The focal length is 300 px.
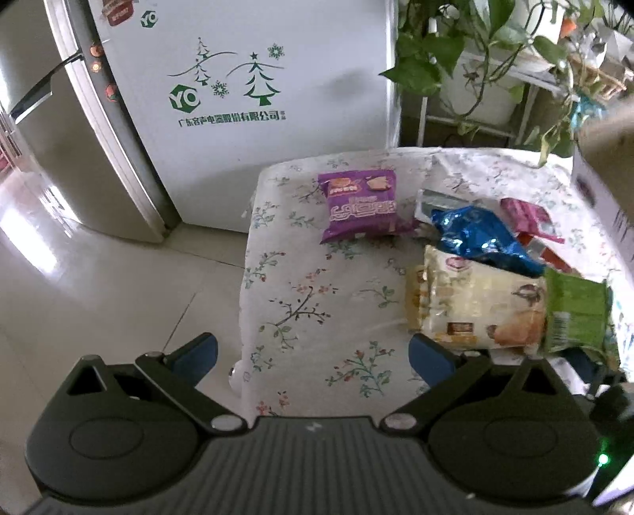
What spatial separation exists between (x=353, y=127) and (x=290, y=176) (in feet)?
0.393

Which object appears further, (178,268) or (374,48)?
(178,268)

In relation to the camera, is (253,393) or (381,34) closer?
(253,393)

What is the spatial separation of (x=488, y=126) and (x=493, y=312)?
0.593 metres

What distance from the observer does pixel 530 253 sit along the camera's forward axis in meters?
0.233

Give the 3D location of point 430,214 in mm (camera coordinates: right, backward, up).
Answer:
(118, -277, 52)

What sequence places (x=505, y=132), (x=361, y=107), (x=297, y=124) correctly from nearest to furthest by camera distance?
(x=361, y=107) < (x=297, y=124) < (x=505, y=132)

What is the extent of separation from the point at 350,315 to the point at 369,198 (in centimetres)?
12.3

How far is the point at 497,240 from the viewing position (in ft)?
0.637

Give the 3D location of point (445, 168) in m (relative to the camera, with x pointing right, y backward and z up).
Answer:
(0.190, -0.379, 0.141)

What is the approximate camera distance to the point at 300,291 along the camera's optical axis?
0.893ft

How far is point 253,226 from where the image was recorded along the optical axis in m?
0.341

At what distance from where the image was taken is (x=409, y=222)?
277 millimetres

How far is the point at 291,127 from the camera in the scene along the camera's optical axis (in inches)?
16.68

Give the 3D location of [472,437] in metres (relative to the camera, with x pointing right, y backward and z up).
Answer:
(0.034, -0.049, -0.037)

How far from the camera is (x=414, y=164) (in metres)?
0.390

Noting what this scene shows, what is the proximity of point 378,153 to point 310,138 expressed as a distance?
0.358 feet

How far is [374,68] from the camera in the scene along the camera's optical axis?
1.020 ft

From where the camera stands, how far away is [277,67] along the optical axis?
34.1 centimetres

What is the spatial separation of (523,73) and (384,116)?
0.229 metres

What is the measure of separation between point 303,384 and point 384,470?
0.183 metres

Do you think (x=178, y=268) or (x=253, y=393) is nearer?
(x=253, y=393)

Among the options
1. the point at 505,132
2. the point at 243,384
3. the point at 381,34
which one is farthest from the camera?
the point at 505,132
